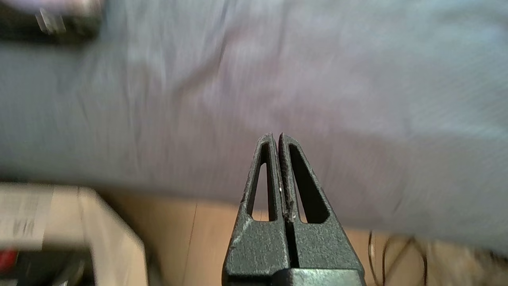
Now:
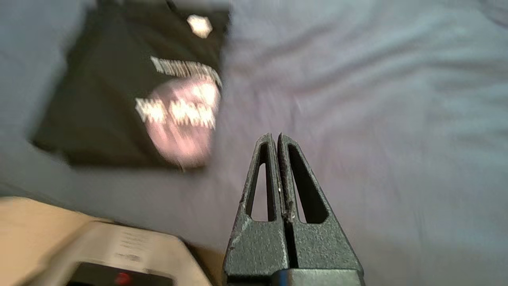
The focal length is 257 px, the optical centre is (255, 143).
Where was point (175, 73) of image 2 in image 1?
out of view
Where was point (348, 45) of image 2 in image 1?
out of view
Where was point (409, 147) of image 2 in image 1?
[373, 22]
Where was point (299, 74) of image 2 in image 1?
out of view
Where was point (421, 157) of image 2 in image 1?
[387, 34]
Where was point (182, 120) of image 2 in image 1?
out of view
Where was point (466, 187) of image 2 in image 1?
[435, 68]
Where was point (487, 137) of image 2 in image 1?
[451, 14]
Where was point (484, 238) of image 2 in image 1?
[454, 121]
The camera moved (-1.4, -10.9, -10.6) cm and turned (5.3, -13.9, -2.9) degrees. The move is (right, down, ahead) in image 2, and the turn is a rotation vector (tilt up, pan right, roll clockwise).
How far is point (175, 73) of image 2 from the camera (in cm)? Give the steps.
Match in image 1: out of view, so can't triangulate
Estimated depth ≈ 39.1 cm
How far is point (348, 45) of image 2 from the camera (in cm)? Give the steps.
Match in image 1: out of view, so can't triangulate
Estimated depth ≈ 41.2 cm
